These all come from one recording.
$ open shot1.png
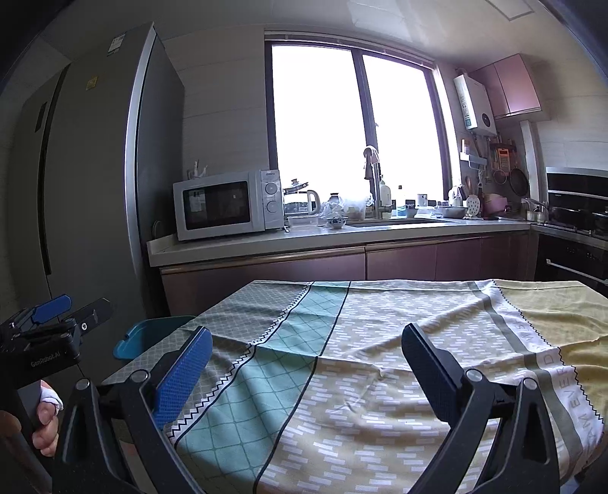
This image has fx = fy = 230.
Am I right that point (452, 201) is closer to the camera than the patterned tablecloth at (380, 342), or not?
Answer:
no
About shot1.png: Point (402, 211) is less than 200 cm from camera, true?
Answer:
yes
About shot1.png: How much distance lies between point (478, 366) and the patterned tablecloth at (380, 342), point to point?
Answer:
~13.4 cm
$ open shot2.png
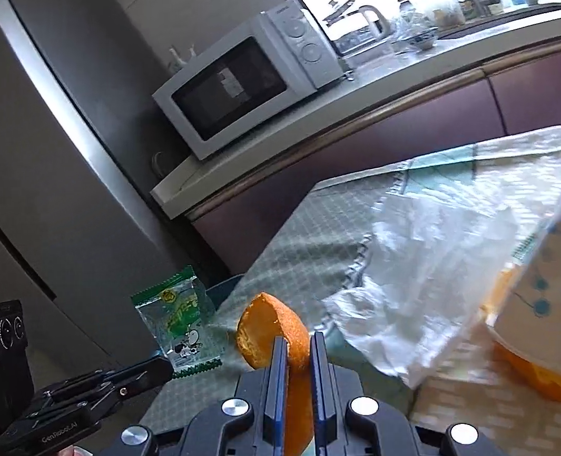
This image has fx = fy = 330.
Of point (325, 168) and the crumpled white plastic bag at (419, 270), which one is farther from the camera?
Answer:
point (325, 168)
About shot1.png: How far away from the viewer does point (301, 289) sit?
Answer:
~50.4 cm
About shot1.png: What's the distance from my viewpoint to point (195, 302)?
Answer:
~72.4 cm
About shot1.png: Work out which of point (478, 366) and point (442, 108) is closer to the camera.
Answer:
point (478, 366)
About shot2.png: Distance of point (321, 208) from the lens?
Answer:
~41.4 cm
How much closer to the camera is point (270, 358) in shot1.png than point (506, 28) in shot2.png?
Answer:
17.7 cm
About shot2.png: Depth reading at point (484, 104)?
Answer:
~51.0 cm
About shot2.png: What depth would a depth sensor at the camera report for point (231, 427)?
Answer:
~6.6 cm
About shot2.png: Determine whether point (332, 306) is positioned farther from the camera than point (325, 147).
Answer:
no
